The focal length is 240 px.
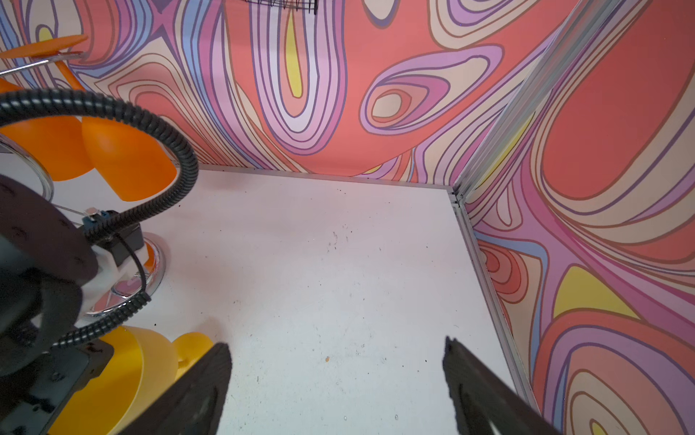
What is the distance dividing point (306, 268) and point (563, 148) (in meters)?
0.500

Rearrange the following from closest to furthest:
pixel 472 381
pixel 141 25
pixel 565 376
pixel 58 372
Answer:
pixel 472 381 < pixel 58 372 < pixel 565 376 < pixel 141 25

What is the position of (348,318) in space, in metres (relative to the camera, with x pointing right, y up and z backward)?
(0.027, -0.171, -0.440)

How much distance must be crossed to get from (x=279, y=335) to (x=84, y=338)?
11.39 inches

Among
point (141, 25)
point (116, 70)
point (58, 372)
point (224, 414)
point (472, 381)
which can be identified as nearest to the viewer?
point (472, 381)

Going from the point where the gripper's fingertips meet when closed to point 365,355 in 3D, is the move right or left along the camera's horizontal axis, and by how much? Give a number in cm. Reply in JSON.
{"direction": "right", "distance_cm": 5.5}

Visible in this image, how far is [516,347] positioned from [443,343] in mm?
183

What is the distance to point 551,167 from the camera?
43.8cm

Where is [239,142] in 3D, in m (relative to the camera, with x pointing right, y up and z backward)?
(-0.229, 0.171, -0.595)

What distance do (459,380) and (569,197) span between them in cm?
47.7

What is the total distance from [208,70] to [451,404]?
0.700 meters

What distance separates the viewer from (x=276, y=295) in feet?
1.474

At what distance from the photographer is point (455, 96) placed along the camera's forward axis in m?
0.505

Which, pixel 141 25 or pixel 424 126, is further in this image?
pixel 424 126

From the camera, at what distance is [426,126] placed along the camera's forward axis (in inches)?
21.95

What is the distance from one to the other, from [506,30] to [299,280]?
55.3 centimetres

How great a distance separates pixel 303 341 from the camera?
1.351 feet

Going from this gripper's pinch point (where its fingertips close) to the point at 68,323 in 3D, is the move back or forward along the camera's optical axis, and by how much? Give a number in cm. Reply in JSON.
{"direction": "forward", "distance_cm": 2.4}

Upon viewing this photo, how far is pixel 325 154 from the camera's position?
619 mm

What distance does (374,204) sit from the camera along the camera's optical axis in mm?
598

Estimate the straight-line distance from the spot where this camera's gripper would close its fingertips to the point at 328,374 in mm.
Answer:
347

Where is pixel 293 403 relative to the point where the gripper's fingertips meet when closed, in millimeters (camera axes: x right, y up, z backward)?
(-59, -209, -269)

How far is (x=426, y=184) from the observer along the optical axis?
666 millimetres

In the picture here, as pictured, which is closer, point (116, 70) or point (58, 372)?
point (58, 372)

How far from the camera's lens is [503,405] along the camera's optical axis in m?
0.062

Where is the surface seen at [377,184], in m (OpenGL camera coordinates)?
(0.114, 0.080, -0.636)

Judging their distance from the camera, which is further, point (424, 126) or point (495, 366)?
point (424, 126)
